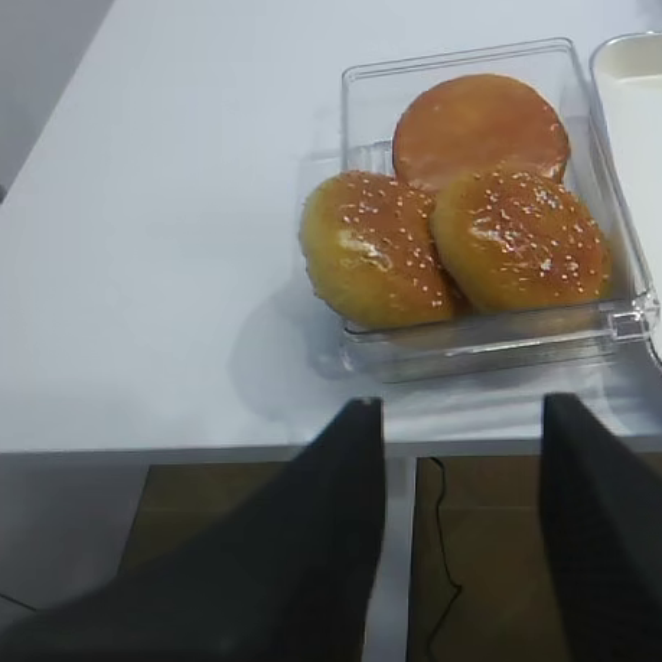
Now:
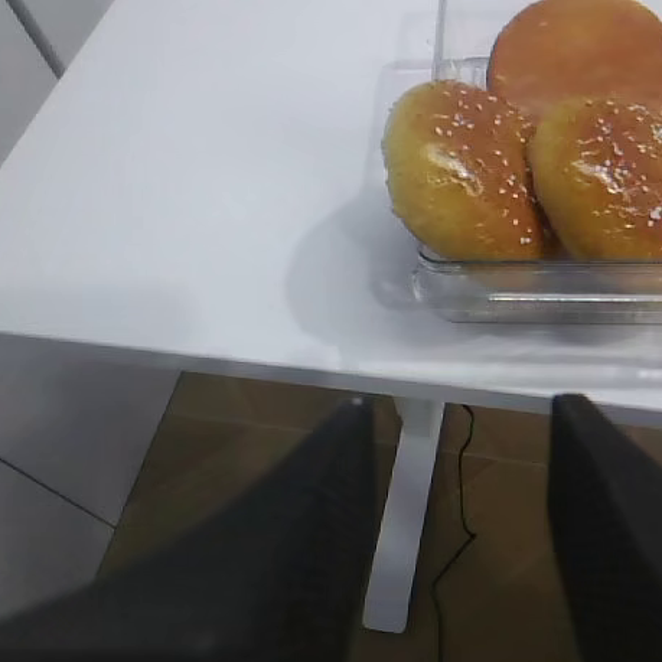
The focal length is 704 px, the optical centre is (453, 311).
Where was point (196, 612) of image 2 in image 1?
on the gripper
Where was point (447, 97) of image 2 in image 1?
[352, 188]
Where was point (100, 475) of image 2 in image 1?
[76, 585]
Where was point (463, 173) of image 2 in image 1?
[373, 253]
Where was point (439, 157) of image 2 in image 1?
[349, 242]
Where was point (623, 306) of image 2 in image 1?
[532, 349]
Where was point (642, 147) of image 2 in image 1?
[527, 209]
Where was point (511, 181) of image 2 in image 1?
[417, 253]
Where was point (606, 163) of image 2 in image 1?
[497, 228]
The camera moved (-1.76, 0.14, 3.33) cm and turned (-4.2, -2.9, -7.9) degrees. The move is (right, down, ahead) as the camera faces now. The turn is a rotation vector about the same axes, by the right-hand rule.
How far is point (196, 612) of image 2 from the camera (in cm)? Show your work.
In image 1: it moves with the camera, so can't triangulate
Depth ≈ 5.7 cm
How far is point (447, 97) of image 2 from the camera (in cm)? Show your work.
In image 1: (352, 188)
Lens distortion: small
Corrected for the turn = (352, 188) rotated by (4.2, 2.9, 7.9) degrees = (408, 125)
Disparity in x = 408 - 447 = -39 px
Pixels from centre = 408 - 453 = -45 px
Depth = (focal length * move right - pixels from centre * move ahead) / disparity = (704 * (-1.76) - (-45) * 3.33) / (-39) = (-1239.04 - (-149.85)) / (-39) = -1089.19 / (-39) = 27.9 cm
